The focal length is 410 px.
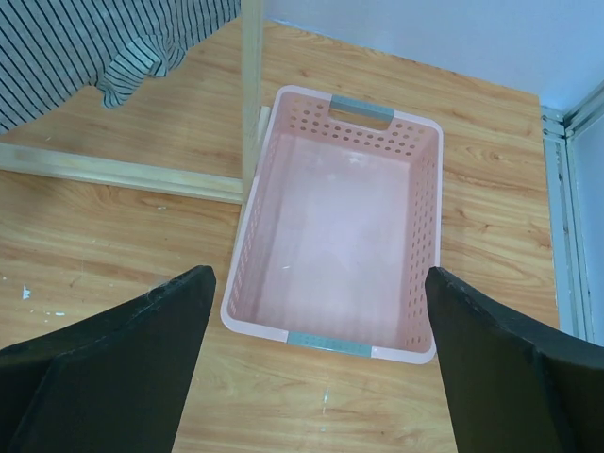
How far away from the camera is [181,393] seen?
0.403ft

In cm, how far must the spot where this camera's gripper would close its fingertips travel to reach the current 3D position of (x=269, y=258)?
34.1

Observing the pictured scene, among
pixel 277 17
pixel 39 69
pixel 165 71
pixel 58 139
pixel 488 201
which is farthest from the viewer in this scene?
pixel 277 17

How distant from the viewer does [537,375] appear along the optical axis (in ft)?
0.213

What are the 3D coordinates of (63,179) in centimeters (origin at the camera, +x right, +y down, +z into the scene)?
(-27.6, -5.5, 49.4)

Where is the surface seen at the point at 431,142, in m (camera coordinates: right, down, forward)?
(0.167, -0.108, 0.506)

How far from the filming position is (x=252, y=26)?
10.41 inches

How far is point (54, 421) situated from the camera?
0.069 m

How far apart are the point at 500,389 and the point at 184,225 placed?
449 mm

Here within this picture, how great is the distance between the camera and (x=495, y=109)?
0.632m

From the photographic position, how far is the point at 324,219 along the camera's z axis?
51.7cm

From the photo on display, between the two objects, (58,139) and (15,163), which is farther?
(58,139)

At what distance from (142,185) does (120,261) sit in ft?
0.292

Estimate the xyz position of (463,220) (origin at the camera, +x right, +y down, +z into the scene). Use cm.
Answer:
(22.4, -0.8, 54.2)

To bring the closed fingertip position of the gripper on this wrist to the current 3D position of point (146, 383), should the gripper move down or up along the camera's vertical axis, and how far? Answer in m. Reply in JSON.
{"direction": "down", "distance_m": 0.019}

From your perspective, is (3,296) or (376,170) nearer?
(3,296)

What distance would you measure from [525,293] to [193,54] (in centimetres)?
56.7

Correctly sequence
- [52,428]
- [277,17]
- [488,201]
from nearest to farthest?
[52,428]
[488,201]
[277,17]

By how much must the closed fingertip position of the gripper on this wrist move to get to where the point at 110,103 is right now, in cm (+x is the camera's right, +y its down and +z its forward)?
(-15.6, -11.6, 18.1)

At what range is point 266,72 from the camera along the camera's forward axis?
1.962 ft

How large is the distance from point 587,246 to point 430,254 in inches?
13.60

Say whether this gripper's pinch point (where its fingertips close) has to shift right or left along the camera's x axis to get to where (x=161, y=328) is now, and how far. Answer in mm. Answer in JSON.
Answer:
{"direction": "left", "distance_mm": 43}

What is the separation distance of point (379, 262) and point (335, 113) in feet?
0.641

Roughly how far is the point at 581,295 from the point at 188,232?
563 millimetres

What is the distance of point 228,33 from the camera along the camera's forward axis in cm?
61.8

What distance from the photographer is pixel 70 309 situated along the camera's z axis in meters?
0.440

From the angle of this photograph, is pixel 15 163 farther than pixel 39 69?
Yes
